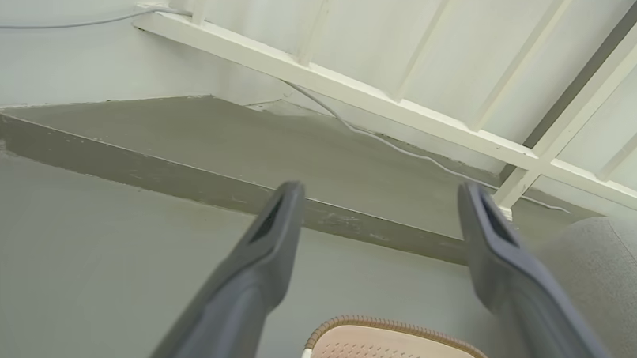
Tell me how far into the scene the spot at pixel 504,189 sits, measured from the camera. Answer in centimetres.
93.3 cm
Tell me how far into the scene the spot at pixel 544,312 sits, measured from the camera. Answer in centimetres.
6.6 cm
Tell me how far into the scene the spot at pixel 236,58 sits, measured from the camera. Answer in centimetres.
71.0 cm
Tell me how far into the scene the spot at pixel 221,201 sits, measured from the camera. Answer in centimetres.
74.1 cm
